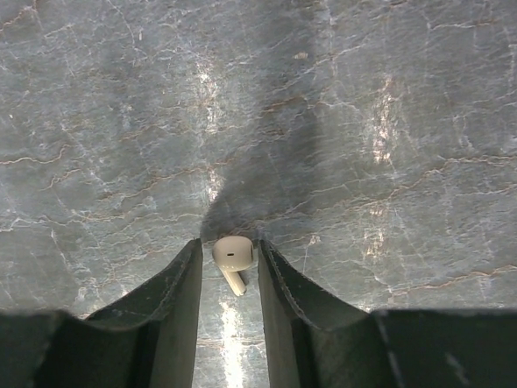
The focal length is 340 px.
(1) whats the distance to the cream-white earbud at (233, 255) from the gripper fingers
Solution: Approx. 0.6 centimeters.
